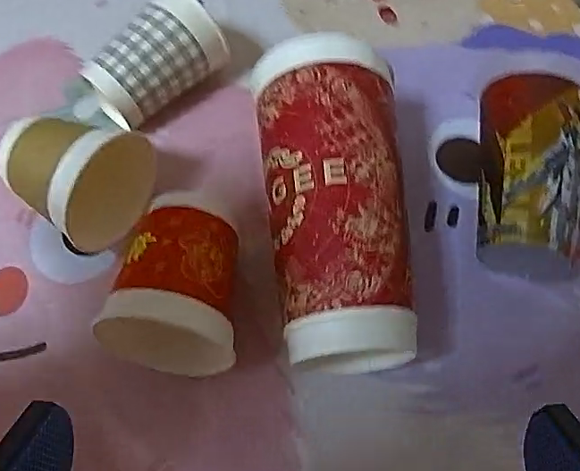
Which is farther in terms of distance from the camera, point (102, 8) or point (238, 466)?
point (102, 8)

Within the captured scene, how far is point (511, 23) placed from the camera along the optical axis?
1.389 feet

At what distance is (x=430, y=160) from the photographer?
348 mm

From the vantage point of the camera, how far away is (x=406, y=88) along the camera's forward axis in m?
0.378

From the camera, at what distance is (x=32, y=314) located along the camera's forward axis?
0.291m

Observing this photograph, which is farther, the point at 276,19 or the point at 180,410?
the point at 276,19

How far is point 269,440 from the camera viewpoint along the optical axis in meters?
0.264

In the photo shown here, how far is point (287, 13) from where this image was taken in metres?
0.414

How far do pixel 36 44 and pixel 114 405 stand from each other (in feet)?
0.988

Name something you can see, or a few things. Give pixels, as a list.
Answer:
- tall red cup [338, 204]
- dark patterned cup [539, 172]
- brown cup [79, 181]
- short red cup [177, 280]
- grey checked cup [155, 61]

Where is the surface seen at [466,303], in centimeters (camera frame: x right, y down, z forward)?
(10.0, 3.8, 30.1)

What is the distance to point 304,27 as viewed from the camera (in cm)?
40.6

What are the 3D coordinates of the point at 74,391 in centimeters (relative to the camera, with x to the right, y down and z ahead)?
(-11.6, 8.3, 27.1)

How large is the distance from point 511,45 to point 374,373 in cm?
29.6

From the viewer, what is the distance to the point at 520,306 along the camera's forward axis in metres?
0.300

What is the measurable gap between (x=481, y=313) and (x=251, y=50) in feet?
0.801

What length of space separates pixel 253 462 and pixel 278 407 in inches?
1.24
